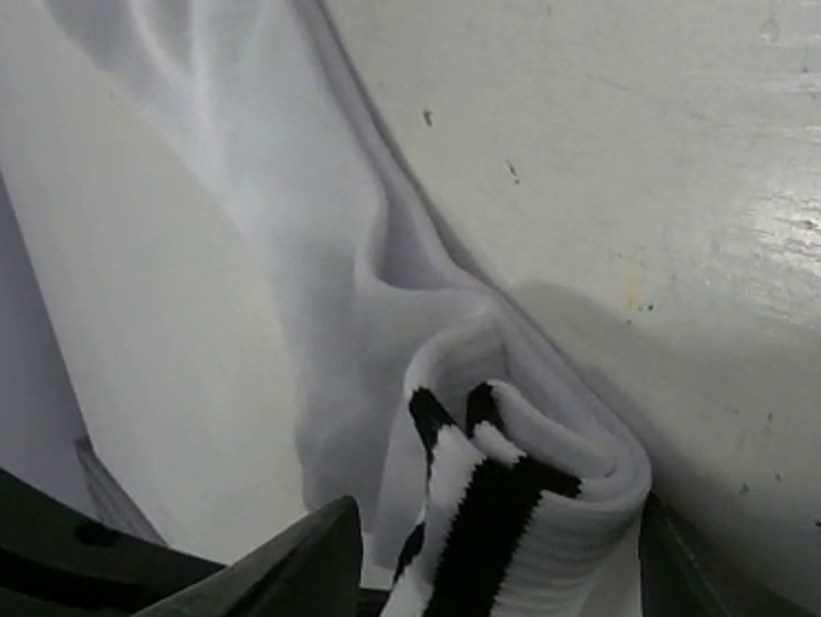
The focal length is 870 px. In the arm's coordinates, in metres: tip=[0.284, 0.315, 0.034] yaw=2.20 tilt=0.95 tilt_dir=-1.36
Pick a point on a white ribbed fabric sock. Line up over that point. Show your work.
White ribbed fabric sock: at (513, 488)
Spot straight below the gripper: (497, 523)
Error right in the picture ≈ 0.009 m
Error up in the picture ≈ 0.014 m
Picture right, in the arm's axes = (cos(yaw), sin(yaw)) = (cos(2.20), sin(2.20)) = (-0.589, 0.808)
Picture up, in the arm's axes = (-sin(yaw), cos(yaw)) = (-0.808, -0.589)
Move = error right × picture right + error up × picture up = 0.009 × (-0.589, 0.808) + 0.014 × (-0.808, -0.589) = (-0.017, -0.001) m
Target = tip + move = (0.284, 0.315) + (-0.017, -0.001) = (0.267, 0.314) m
Length of the move = √((-0.017)² + (-0.001)²) = 0.017 m
Lined up already (within 0.02 m)? 0.017 < 0.02, so yes
